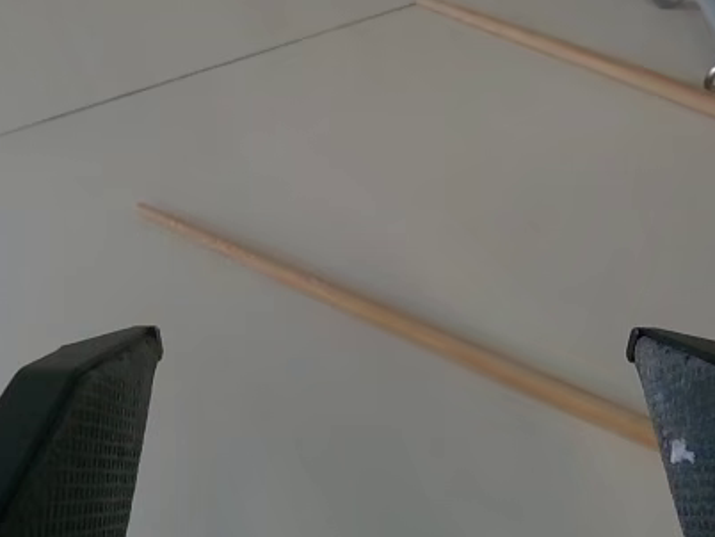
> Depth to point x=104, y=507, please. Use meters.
Looks like 0.078 m.
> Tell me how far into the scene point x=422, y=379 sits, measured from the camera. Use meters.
Estimated at 0.199 m.
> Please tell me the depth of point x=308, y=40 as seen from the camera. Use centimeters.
30.1 cm from the camera.
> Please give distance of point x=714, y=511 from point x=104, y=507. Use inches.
It's about 2.8 in.
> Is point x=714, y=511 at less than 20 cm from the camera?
yep
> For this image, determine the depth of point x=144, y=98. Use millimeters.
I'd estimate 282 mm.
